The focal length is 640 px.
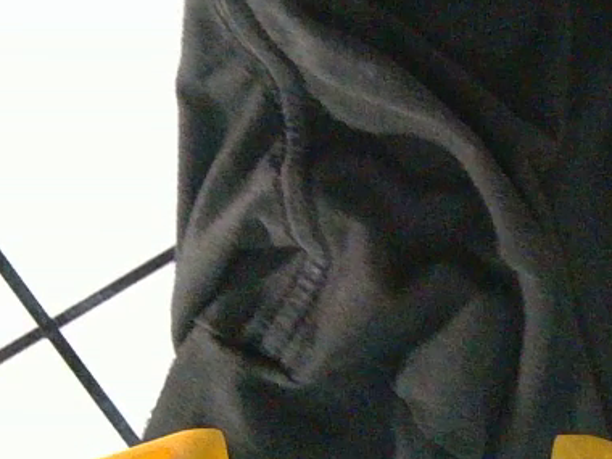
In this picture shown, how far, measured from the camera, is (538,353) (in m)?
0.168

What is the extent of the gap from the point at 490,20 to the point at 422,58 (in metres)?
0.023

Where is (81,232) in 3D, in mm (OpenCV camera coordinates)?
(-59, 1, 178)

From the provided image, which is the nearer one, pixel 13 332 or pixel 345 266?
pixel 345 266

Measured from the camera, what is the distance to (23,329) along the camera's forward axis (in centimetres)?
18.3

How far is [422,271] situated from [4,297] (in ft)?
0.371

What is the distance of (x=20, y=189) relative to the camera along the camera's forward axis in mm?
176

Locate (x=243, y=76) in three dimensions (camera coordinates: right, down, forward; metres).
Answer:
(-0.015, -0.039, 0.164)

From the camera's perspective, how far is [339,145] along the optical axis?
16.3 centimetres

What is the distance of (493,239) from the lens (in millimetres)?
168

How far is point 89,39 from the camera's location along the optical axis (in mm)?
169

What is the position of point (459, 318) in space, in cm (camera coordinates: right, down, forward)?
(4.2, 2.4, 17.0)

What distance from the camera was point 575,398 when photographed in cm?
17.4

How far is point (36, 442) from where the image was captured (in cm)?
18.8

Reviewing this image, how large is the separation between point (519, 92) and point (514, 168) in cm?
2.0

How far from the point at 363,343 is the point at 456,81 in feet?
0.233

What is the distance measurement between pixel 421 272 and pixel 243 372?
0.053 metres

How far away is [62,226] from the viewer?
0.583ft

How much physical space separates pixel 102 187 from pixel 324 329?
0.070 metres
